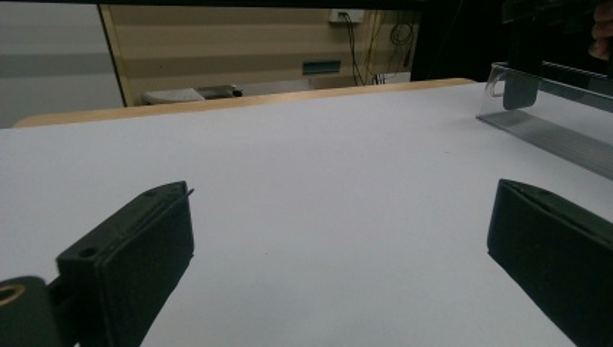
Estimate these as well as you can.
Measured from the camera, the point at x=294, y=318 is 7 inches away.
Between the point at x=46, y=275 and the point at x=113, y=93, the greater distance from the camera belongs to the point at x=113, y=93.
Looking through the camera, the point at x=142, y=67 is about 50 inches away.
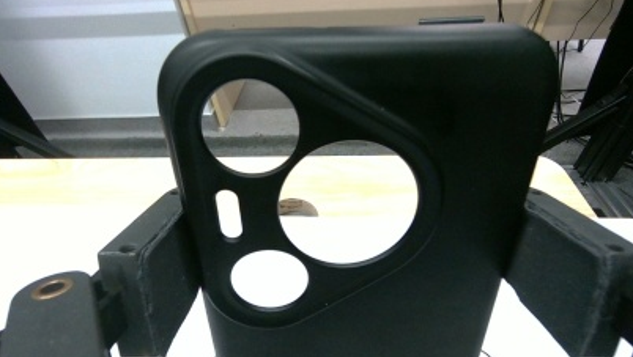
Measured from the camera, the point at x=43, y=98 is 56 inches away.
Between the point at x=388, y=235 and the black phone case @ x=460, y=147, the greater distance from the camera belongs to the point at x=388, y=235.
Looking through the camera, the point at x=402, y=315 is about 3 inches away.
